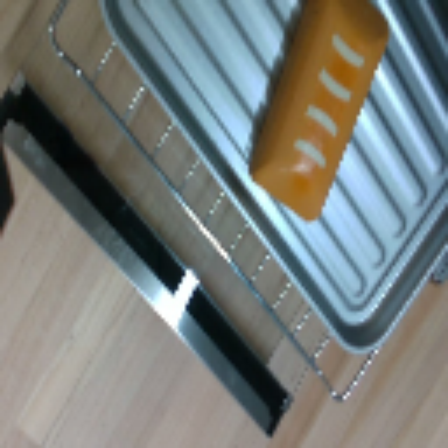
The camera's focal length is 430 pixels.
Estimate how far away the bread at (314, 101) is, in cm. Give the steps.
Physical span ~ 4.6 cm
Edge pixels: (278, 88), (354, 116)
Apparent span = sqrt((354 - 278)**2 + (116 - 88)**2) = 81 px
Depth = focal length * physical span / apparent span = 430 * 4.6 / 81 = 24.4 cm
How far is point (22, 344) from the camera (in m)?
0.330
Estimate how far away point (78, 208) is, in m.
0.298
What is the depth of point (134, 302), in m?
0.342
